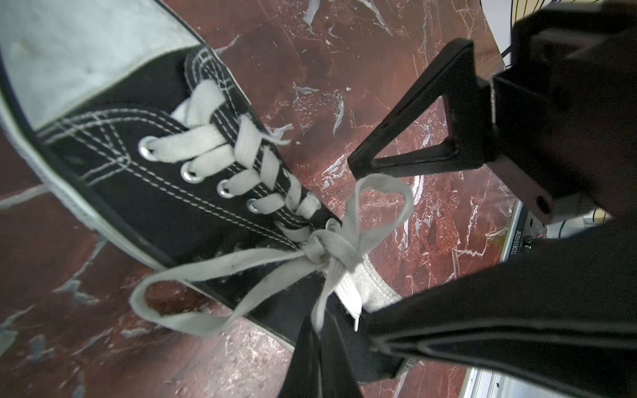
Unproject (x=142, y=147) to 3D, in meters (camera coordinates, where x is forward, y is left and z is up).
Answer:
(0.091, 0.072, 0.020)

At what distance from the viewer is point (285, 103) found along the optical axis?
16.7 cm

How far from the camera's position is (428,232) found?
0.238 m

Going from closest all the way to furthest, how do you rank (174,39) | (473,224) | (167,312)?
(174,39) < (167,312) < (473,224)

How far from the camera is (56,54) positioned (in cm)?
7.8

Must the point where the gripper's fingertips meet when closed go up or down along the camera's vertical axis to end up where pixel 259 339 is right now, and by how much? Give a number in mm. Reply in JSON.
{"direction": "down", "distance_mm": 32}

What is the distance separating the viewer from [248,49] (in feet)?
0.514

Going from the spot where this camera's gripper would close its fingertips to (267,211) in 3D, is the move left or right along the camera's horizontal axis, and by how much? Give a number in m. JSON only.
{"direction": "left", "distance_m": 0.024}

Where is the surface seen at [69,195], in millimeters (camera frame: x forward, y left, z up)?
(88, 98, 1)

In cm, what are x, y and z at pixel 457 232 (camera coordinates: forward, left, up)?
(26.6, -16.7, -3.8)

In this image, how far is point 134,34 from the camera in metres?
0.088

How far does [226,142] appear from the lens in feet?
0.327

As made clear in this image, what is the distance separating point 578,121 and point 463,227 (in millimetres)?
229

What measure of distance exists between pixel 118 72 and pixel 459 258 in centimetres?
32.1

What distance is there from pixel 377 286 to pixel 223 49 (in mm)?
175

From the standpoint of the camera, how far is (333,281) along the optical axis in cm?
9.2

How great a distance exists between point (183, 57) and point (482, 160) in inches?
6.53

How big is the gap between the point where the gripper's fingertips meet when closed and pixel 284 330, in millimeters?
35

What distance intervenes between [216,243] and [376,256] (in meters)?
0.137

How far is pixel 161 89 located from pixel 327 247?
9.3cm

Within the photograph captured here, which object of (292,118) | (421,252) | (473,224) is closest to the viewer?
(292,118)

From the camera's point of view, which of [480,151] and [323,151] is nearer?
[480,151]

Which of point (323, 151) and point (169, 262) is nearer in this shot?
point (169, 262)

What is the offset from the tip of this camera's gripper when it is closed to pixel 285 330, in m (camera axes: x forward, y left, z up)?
(0.026, 0.017, -0.017)

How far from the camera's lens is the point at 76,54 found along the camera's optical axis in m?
0.080

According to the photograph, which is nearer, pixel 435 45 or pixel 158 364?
pixel 158 364

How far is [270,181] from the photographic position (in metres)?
0.103
